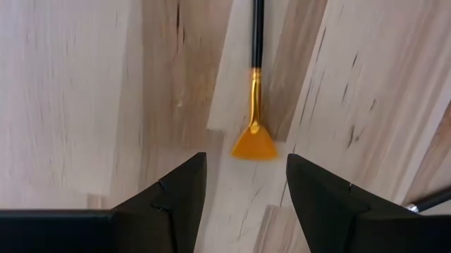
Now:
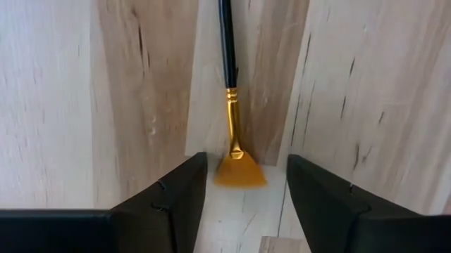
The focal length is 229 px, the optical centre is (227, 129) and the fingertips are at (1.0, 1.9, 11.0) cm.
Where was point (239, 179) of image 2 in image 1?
[253, 152]
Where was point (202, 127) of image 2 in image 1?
[226, 103]
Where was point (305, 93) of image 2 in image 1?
[315, 80]
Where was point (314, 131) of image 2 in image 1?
[320, 114]
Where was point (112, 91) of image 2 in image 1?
[145, 63]
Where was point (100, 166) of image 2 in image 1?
[124, 135]
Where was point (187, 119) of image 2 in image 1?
[213, 95]
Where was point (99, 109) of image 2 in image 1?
[130, 79]
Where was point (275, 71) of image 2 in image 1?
[293, 58]
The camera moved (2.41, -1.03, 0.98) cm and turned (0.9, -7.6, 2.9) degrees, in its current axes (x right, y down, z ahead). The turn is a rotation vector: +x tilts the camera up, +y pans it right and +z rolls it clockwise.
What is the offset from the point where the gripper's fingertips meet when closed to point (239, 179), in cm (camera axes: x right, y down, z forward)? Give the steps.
Match in image 1: (253, 152)
Lens distortion: small
Corrected for the turn = (253, 152) rotated by (-0.9, 7.6, -2.9) degrees = (286, 154)
Disparity in x = 286 - 239 = 47 px
Pixels from centre = 286 - 227 = 59 px
Depth = (focal length · move right - pixels from centre · move ahead) / disparity = (229 · 2.41 - 59 · 0.98) / 47 = (551.89 - 57.82) / 47 = 494.07 / 47 = 10.5 cm
Right of the camera = (x - centre x) · depth / focal length = (239 - 227) · 10.5 / 229 = 0.6 cm
Down from the camera = (y - centre y) · depth / focal length = (179 - 129) · 10.5 / 229 = 2.3 cm
From the fingertips = (right, down, depth) - fingertips = (0.6, 2.3, 10.5) - (1.0, 1.9, 11.0) = (-0.4, 0.4, -0.5) cm
Between the fingers? yes
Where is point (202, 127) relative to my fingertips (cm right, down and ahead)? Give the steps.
Match in image 1: (226, 103)
Lens distortion: small
Corrected for the turn = (226, 103) rotated by (-0.9, 7.6, -2.9) degrees = (255, 106)
Disparity in x = 255 - 202 = 53 px
Pixels from centre = 255 - 227 = 28 px
Depth = (focal length · move right - pixels from centre · move ahead) / disparity = (229 · 2.41 - 28 · 0.98) / 53 = (551.89 - 27.44) / 53 = 524.45 / 53 = 9.9 cm
Right of the camera = (x - centre x) · depth / focal length = (202 - 227) · 9.9 / 229 = -1.1 cm
Down from the camera = (y - centre y) · depth / focal length = (127 - 129) · 9.9 / 229 = -0.1 cm
From the fingertips = (right, down, depth) - fingertips = (-1.1, -0.1, 9.9) - (1.0, 1.9, 11.0) = (-2.1, -2.0, -1.1) cm
Between the fingers? no
